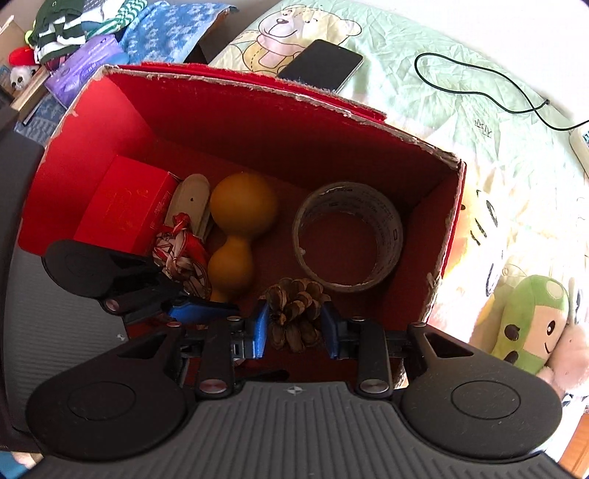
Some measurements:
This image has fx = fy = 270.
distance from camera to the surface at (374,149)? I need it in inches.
6.1
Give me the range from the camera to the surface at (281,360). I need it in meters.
0.219
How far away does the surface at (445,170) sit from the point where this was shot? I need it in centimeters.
13.7
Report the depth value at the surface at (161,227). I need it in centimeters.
22.8
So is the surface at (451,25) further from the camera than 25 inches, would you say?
no
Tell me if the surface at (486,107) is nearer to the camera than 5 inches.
no
